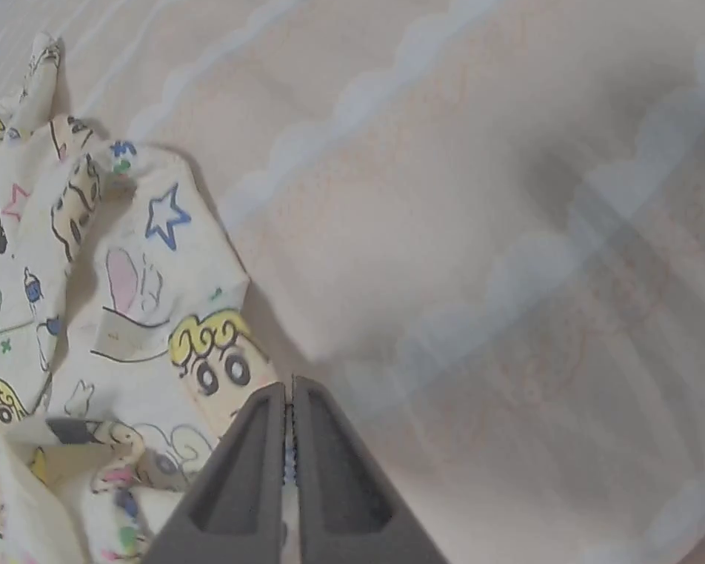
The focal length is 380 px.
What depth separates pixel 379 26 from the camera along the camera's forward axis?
12.3cm

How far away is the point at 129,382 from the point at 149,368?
0.042 feet

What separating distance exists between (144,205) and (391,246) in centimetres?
10.2

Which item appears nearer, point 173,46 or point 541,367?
point 541,367

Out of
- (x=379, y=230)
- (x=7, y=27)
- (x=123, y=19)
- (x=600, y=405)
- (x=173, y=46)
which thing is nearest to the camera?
(x=600, y=405)

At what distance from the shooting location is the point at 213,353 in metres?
0.117

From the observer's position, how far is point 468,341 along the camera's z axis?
4.04 inches

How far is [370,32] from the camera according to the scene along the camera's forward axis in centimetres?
12.4

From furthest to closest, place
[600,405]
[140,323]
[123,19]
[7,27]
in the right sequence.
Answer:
[7,27], [123,19], [140,323], [600,405]

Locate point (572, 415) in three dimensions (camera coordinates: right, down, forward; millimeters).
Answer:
(55, 35, 92)

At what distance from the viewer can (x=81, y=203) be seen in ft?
0.434

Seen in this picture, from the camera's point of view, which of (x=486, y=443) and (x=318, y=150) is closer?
(x=486, y=443)

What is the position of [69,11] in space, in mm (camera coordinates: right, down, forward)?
(-274, -255, 246)

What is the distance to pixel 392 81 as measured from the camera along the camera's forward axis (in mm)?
119

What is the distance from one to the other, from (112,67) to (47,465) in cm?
22.4

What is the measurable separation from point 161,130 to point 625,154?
18.0 cm

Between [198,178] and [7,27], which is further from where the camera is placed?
[7,27]

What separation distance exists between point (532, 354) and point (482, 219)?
0.122 ft

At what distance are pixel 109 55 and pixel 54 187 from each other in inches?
4.67

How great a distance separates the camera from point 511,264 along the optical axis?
0.330ft

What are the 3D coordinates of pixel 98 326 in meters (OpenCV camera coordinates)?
(-0.106, 0.024, 0.144)

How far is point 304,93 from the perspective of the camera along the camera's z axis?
0.131 meters

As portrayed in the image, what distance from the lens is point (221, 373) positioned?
0.116 m
